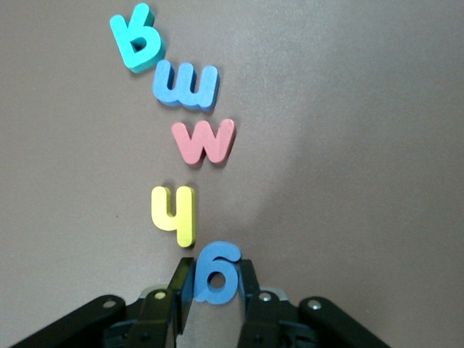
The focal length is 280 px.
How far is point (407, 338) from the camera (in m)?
0.147
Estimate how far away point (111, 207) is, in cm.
16.9
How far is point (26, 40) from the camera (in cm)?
18.0
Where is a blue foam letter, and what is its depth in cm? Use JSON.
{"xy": [139, 41], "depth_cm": 16.7}
